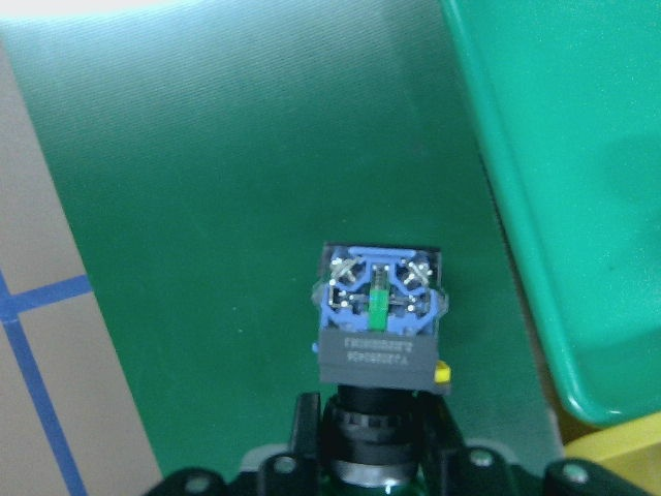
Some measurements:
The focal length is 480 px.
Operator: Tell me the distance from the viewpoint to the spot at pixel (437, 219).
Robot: 17.1 cm
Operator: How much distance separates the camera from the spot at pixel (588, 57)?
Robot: 22.7 cm
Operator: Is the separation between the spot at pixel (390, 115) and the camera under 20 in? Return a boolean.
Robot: True
